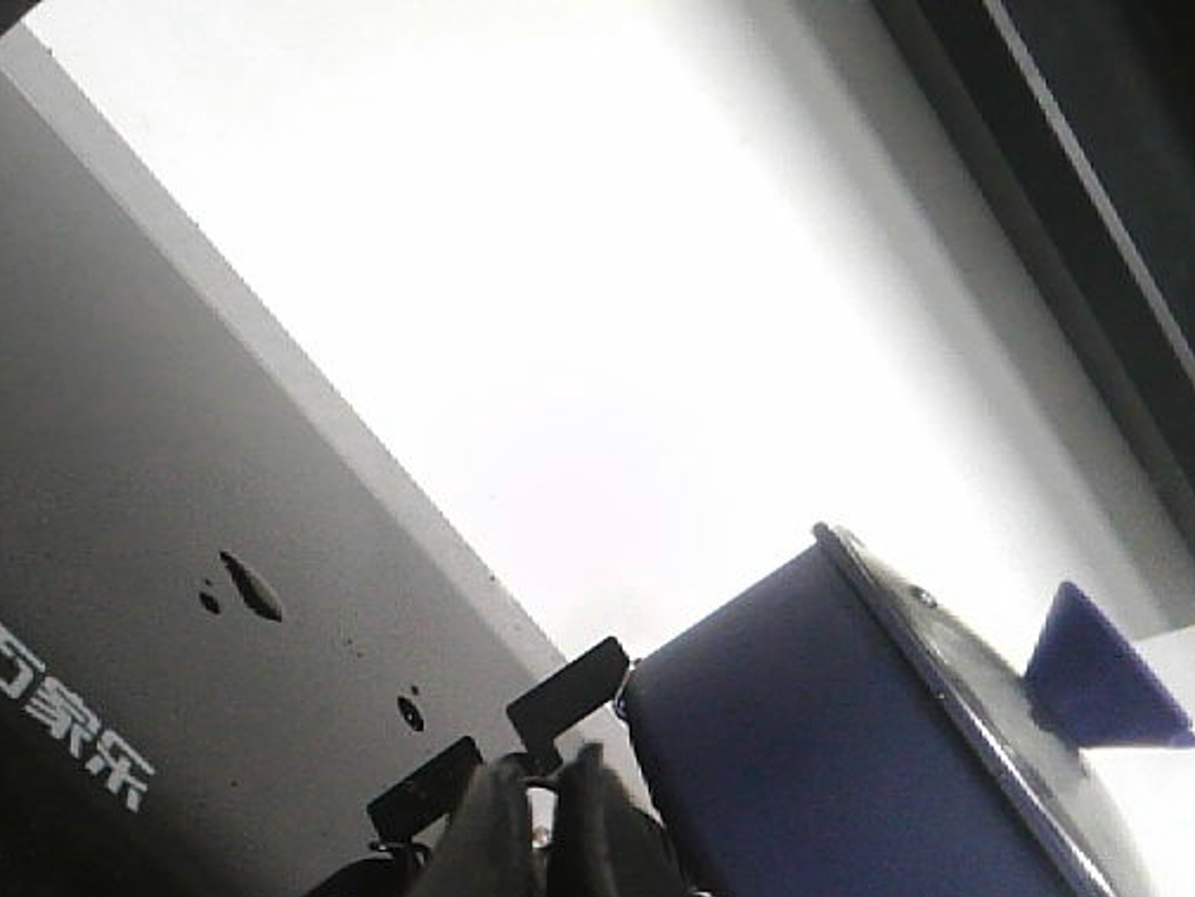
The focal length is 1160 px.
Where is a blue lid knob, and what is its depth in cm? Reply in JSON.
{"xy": [1096, 692], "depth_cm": 34.5}
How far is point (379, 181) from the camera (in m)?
0.560
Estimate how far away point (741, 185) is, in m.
0.570
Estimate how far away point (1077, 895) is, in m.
0.288
